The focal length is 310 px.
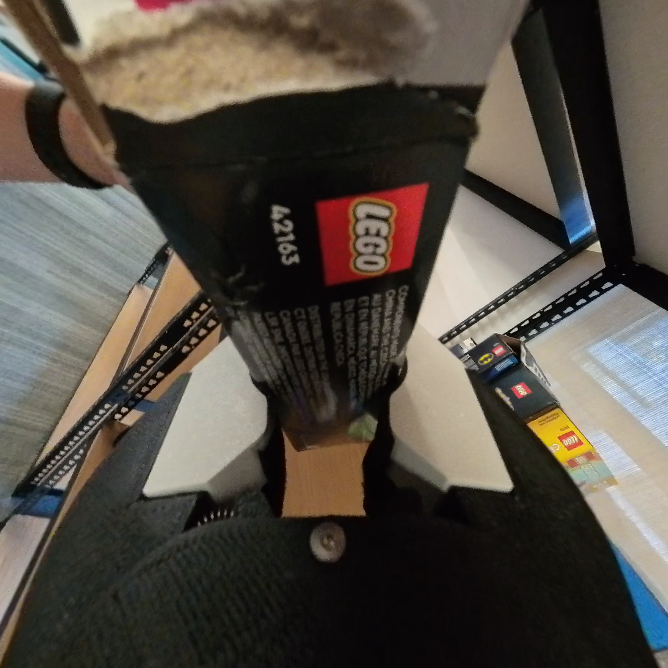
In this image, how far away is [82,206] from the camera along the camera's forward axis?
2.015 metres

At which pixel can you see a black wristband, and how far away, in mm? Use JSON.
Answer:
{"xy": [48, 134], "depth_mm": 188}

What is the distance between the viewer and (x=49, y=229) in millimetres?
1709

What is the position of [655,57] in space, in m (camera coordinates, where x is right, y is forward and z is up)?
(0.390, 0.365, 0.336)

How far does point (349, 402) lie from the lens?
0.093 meters

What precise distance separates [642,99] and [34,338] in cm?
198.3

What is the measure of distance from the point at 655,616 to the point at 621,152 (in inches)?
25.25

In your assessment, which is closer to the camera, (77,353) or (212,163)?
(212,163)

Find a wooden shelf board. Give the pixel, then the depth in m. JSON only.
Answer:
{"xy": [323, 480], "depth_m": 0.367}

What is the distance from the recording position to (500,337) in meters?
0.493

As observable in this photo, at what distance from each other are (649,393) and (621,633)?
77.7 cm

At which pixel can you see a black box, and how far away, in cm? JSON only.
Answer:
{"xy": [284, 220], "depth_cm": 4.6}

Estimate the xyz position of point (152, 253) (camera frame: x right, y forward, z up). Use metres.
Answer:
(-1.354, 2.265, 0.602)

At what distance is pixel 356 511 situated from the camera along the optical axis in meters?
0.379

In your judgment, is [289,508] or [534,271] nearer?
[289,508]

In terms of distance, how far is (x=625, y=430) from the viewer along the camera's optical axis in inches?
22.95

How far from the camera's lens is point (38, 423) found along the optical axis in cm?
116.6

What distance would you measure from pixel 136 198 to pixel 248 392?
3153 mm

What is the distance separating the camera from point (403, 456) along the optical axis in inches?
2.73

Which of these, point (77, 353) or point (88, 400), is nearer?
point (88, 400)
